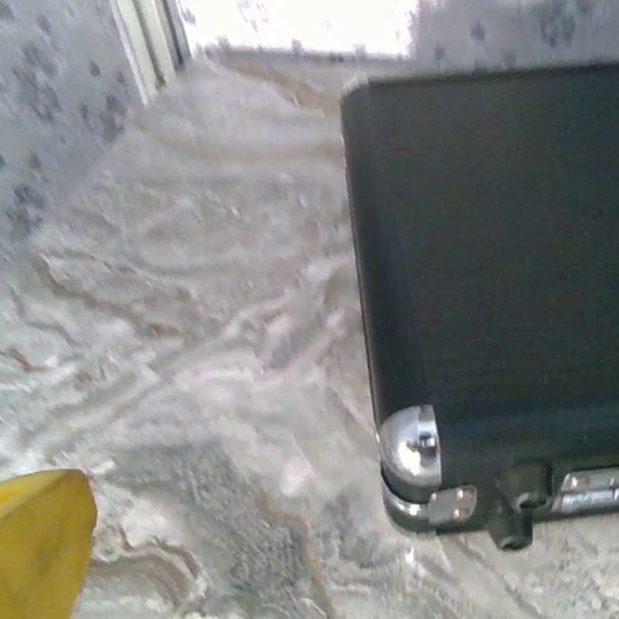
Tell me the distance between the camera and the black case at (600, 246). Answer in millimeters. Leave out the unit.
198

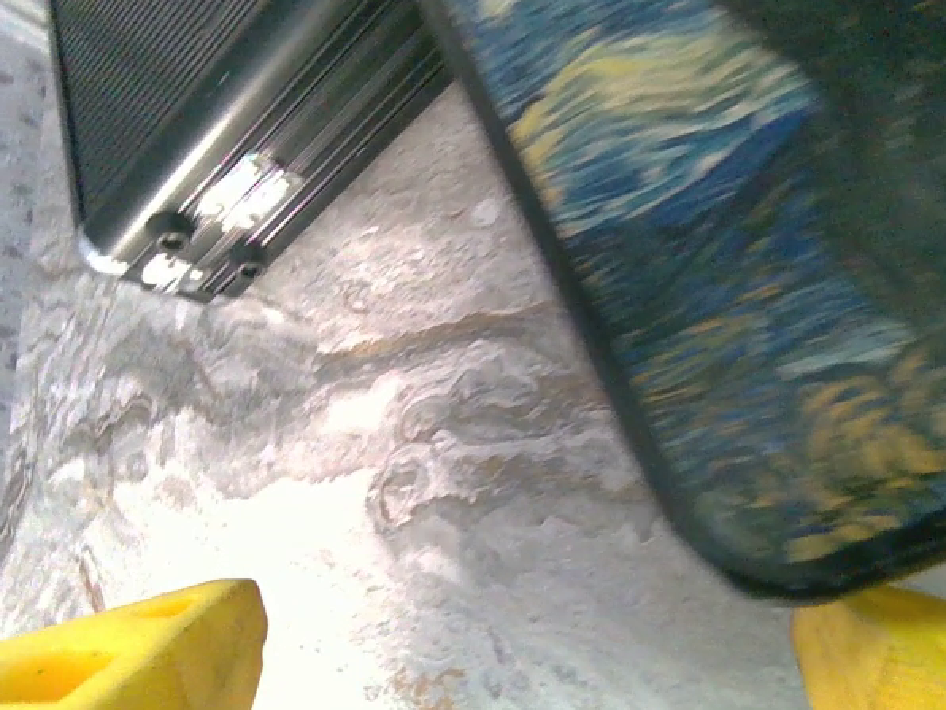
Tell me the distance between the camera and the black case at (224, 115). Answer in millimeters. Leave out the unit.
194

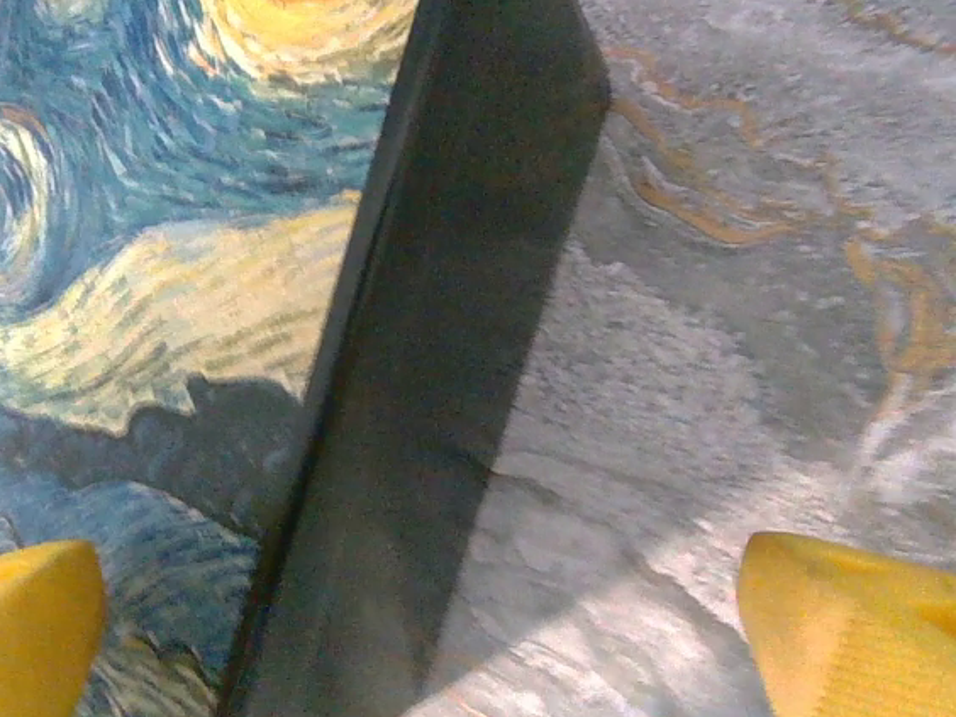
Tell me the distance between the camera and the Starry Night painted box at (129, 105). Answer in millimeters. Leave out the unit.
99

